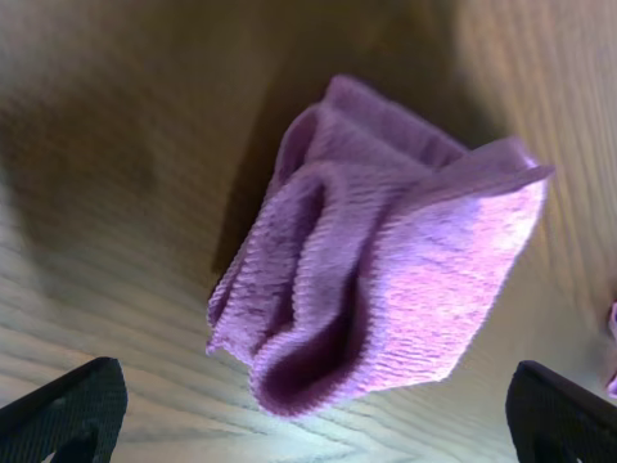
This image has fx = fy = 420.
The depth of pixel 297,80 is 6 in.
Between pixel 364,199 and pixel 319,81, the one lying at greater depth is pixel 319,81.
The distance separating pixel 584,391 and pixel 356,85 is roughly 5 in.
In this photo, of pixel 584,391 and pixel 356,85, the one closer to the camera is pixel 584,391.
